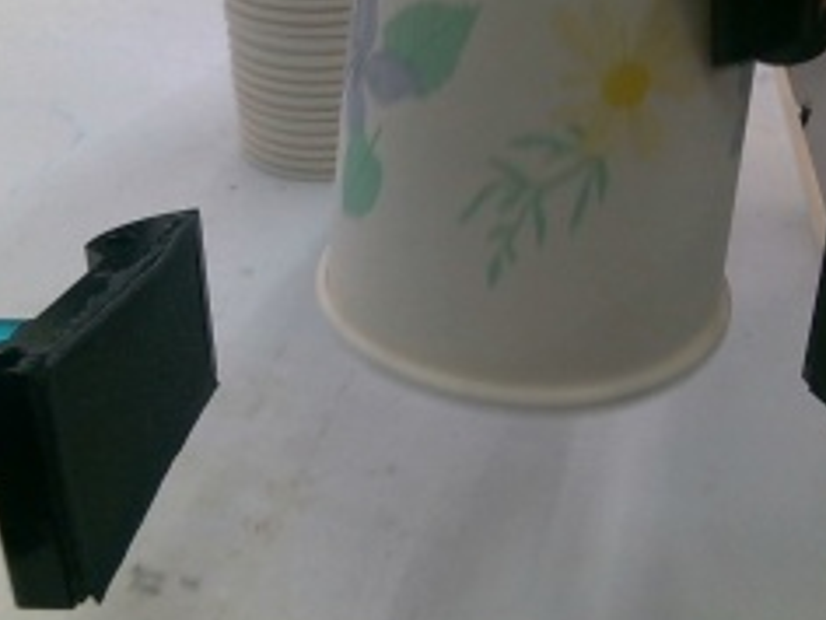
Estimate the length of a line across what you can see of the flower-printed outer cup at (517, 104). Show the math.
Real span ≈ 5.0 cm
Edge pixels: (348, 88), (738, 125)
Apparent span = √((738 - 348)² + (125 - 88)²) = 392 px
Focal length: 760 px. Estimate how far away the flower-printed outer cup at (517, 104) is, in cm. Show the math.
Distance from the camera = focal length × real span / apparent span = 760 × 5.0 / 392 = 9.7 cm
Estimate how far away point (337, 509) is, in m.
0.184
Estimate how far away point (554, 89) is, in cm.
8.5
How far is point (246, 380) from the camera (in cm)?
21.8
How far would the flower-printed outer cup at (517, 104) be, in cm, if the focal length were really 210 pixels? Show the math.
Distance from the camera = focal length × real span / apparent span = 210 × 5.0 / 392 = 2.7 cm
